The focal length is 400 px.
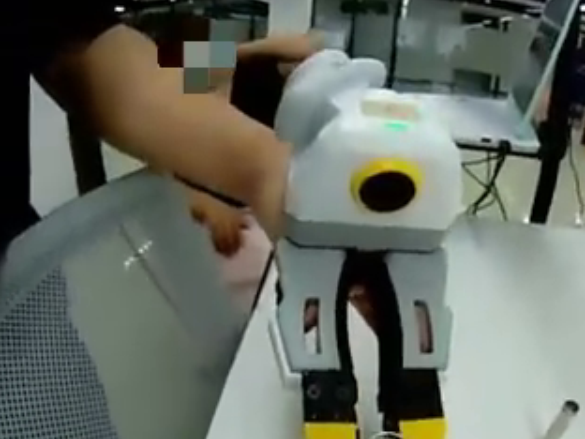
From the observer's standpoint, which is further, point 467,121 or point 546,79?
point 467,121

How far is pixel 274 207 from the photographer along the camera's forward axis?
9.23 inches

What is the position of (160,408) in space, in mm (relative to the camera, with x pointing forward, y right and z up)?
(261, -104, -132)

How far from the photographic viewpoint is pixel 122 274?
0.910 feet

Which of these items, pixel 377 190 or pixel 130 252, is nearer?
pixel 377 190

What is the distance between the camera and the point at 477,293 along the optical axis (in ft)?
1.308

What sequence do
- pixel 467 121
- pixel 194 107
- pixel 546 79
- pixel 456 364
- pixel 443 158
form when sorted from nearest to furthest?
pixel 443 158 → pixel 194 107 → pixel 456 364 → pixel 546 79 → pixel 467 121

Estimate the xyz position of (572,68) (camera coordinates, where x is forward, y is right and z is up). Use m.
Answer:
(0.504, 0.436, 0.275)

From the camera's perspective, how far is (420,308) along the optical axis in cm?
16.9

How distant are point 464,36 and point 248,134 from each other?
565.4cm

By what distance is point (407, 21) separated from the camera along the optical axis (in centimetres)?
503.4

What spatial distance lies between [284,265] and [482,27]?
5.787m

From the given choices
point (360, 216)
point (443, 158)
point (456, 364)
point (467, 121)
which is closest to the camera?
point (443, 158)

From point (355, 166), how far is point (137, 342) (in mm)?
213

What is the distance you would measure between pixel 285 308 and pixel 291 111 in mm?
85

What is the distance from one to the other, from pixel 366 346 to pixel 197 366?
150 millimetres

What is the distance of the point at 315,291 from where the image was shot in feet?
0.573

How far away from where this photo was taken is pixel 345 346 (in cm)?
16.5

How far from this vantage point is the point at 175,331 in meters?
0.306

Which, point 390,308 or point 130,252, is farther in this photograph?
point 130,252

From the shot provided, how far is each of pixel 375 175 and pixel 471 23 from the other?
19.004ft

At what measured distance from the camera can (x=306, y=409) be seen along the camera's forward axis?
14.5 centimetres

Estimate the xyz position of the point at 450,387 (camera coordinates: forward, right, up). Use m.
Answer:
(0.282, 0.126, -0.134)
